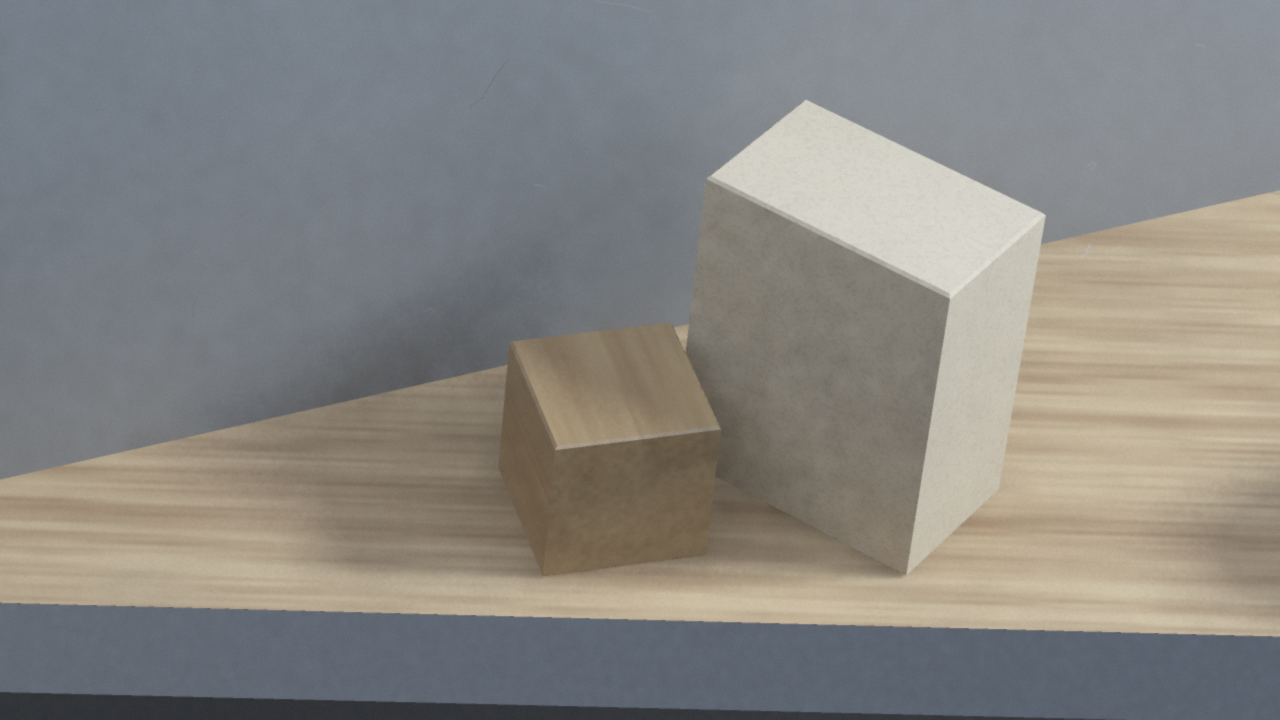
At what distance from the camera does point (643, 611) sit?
1.197 meters

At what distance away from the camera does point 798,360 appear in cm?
119.9

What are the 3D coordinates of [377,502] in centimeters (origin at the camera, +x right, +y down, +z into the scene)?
(-6.3, 3.4, 121.9)

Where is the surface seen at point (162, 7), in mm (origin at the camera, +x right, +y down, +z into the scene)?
(-109, -80, 1146)

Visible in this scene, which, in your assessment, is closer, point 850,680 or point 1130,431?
point 850,680

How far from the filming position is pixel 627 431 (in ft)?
3.885

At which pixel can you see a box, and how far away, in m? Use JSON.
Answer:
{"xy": [860, 331], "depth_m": 1.182}

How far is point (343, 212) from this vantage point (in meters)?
1.209

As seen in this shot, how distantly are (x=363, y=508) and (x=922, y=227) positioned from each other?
153 millimetres

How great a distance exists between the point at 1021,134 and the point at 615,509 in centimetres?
17.1

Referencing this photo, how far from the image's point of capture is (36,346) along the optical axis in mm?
1193

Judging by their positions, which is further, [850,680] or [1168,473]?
[1168,473]

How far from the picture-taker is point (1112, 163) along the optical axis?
1.315 meters

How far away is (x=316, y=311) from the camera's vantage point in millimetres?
1225

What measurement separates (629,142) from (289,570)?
13.6 cm

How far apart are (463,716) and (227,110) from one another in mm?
429

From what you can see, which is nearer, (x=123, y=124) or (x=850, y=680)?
(x=850, y=680)

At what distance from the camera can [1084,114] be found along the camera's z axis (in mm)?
1299
